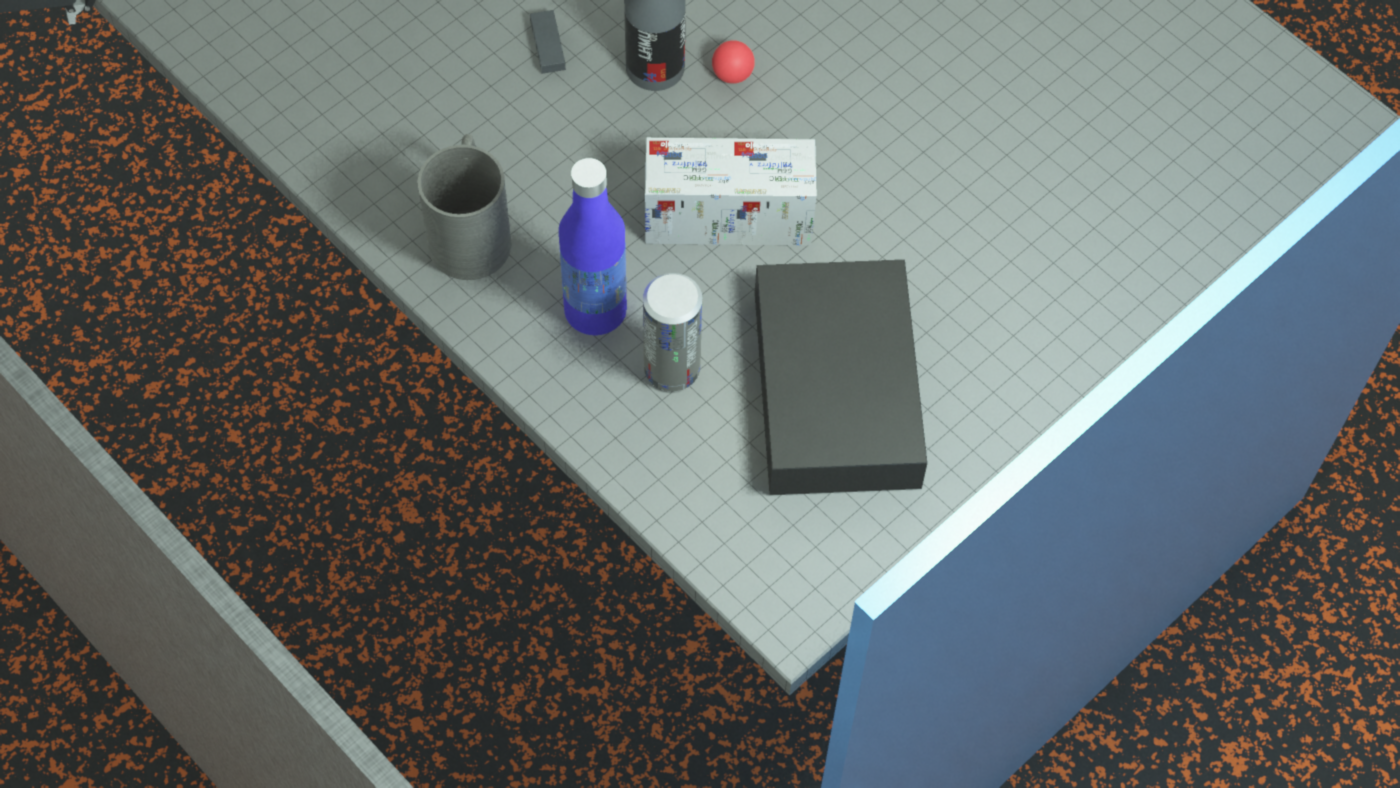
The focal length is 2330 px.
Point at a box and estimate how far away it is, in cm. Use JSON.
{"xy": [839, 378], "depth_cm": 213.3}
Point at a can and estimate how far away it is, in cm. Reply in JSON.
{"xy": [672, 331], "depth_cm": 208.2}
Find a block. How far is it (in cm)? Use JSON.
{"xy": [547, 41], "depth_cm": 236.0}
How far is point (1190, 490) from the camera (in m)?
2.354
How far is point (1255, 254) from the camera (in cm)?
191.7
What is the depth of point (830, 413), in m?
2.116
